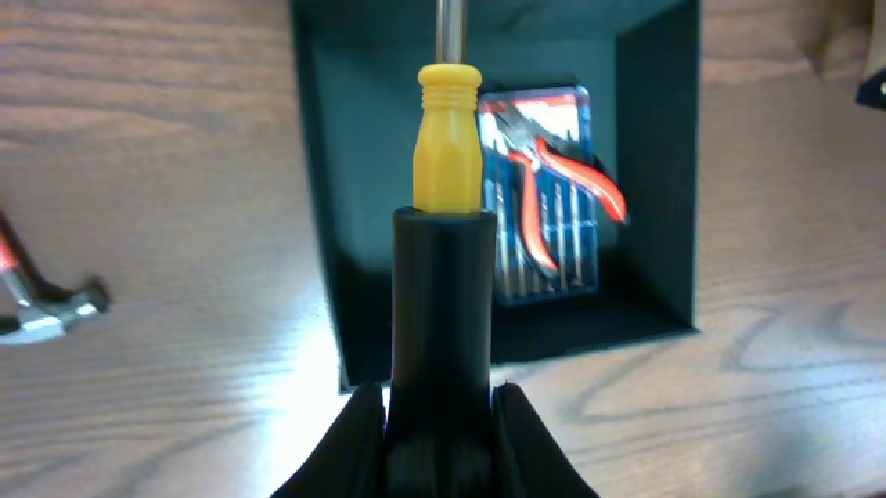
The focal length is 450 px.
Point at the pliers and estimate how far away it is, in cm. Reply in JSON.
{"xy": [528, 137], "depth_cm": 28.4}
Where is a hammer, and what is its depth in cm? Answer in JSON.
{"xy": [42, 323], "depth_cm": 24.2}
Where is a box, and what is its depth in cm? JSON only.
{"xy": [613, 46], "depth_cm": 29.6}
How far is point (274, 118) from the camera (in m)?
0.263
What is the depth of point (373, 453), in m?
0.072
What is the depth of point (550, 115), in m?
0.289
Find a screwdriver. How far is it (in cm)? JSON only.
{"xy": [438, 429], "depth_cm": 7.5}
